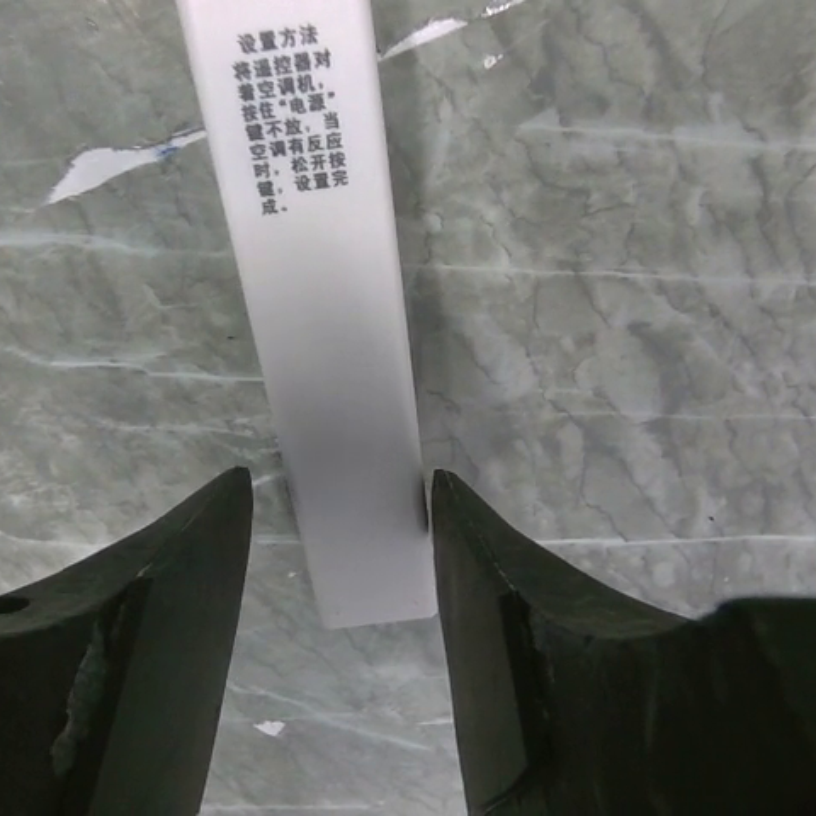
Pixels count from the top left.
<question>what sideways move puts the gripper in line with the white printed strip at <286, 68> in meters?</question>
<answer>0.006 m to the left.</answer>
<question>Would the hand remain short of the white printed strip at <286, 68> following a 0.05 m forward move along its axis?</question>
<answer>No.</answer>
